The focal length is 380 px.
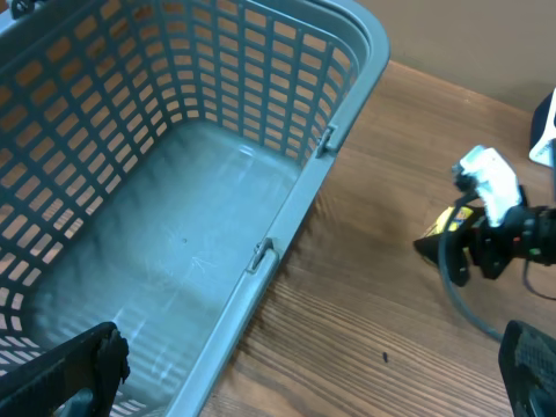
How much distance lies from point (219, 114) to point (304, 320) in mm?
314

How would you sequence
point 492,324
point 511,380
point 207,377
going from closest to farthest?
1. point 511,380
2. point 207,377
3. point 492,324

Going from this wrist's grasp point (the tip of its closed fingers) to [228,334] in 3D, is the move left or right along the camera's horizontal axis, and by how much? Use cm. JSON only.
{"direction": "left", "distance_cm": 3.5}

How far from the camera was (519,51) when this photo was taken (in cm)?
62.1

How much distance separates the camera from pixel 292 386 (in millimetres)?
454

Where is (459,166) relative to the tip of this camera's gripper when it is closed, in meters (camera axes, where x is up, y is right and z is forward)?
(0.079, 0.183, 0.285)

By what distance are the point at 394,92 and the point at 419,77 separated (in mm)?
73

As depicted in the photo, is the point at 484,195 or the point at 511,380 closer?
the point at 511,380

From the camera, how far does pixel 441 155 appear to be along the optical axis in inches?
24.55

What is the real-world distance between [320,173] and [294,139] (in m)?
0.260

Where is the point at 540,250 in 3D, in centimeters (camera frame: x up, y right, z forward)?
(-4.2, 25.8, 34.4)

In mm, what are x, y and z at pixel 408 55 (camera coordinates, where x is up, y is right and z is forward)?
(304, 258, 720)

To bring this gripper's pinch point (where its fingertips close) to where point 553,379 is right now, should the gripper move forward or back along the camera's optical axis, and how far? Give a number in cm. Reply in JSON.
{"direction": "back", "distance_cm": 2.5}

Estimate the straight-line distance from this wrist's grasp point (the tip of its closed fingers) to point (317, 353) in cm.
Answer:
40.8

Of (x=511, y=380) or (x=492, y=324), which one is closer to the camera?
(x=511, y=380)

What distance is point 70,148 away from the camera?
42.7 cm

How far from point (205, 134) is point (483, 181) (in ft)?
1.286

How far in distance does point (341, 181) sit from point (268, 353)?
279 millimetres

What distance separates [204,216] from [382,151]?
314 millimetres

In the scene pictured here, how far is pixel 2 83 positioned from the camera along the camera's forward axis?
1.110ft

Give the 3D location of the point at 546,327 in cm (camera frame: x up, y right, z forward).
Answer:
(-16.8, 37.9, 49.3)

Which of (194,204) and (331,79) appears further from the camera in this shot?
(194,204)

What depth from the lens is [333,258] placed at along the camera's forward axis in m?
0.532

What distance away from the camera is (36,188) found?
41.1cm

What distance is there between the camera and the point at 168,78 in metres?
0.509

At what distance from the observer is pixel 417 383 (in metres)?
0.457

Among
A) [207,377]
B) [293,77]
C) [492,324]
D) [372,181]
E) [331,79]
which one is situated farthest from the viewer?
[372,181]
